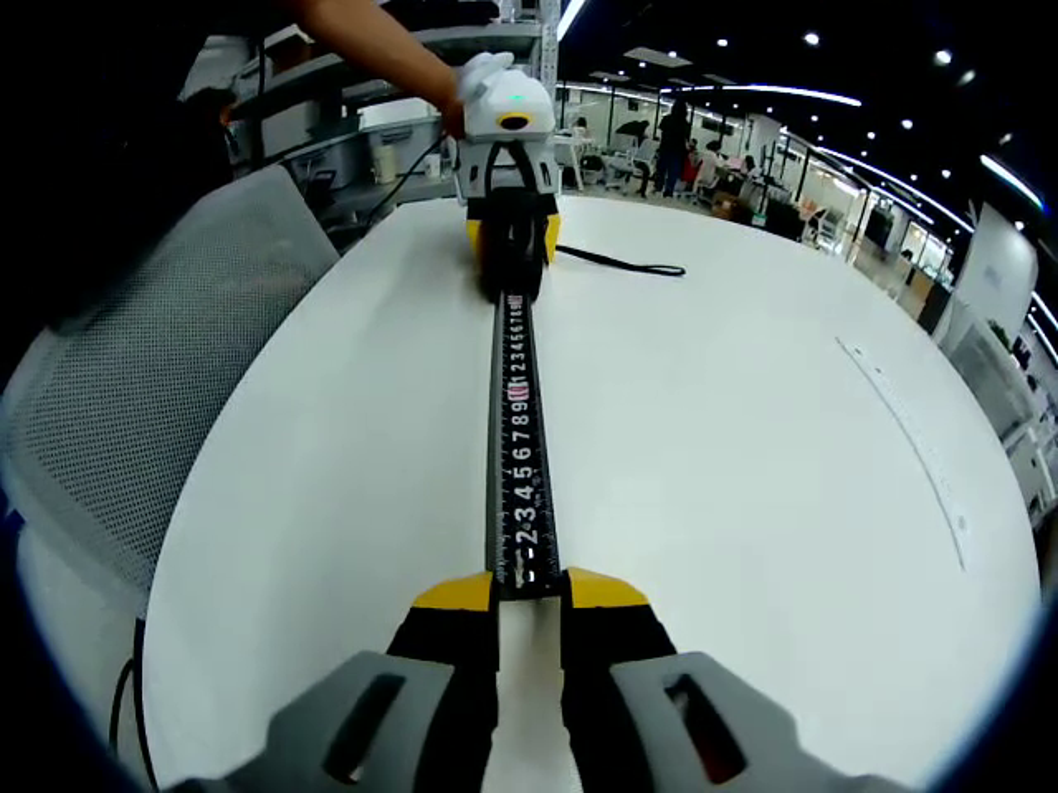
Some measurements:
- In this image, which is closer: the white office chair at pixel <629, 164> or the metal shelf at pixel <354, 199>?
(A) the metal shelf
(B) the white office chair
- A
